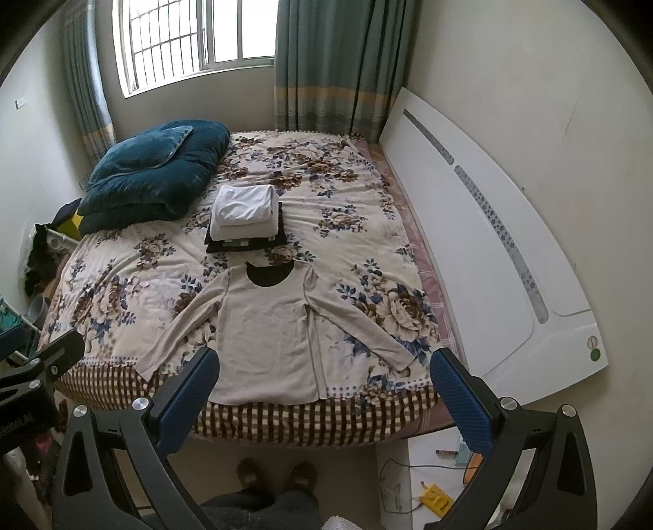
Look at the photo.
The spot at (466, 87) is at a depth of 29.9in.
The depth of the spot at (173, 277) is 32.9in.
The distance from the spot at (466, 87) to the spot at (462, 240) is 29.1in.
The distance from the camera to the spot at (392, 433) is 24.4in.
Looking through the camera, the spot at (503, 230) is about 25.7in away.
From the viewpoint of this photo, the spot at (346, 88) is 56.0in away.
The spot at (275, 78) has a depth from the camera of 51.9in.
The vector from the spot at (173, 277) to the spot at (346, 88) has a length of 64.5in.
